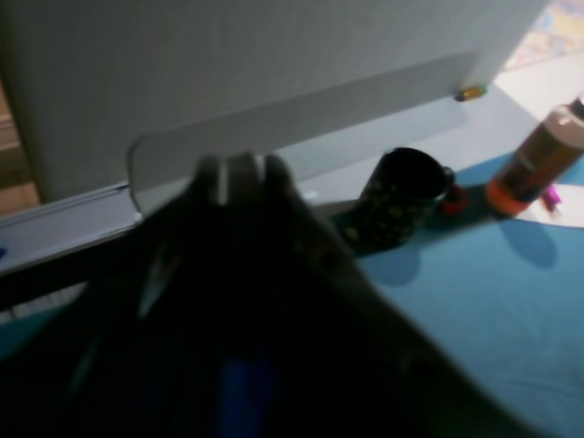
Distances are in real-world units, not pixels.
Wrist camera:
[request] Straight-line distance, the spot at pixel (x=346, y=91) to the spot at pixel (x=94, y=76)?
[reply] 33.4 cm
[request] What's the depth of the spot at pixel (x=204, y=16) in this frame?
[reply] 40.8 cm
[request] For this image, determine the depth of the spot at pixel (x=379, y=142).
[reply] 71.1 cm
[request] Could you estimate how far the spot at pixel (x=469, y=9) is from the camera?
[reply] 62.5 cm
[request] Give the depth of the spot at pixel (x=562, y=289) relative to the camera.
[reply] 61.6 cm
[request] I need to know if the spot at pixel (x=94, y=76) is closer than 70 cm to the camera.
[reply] yep
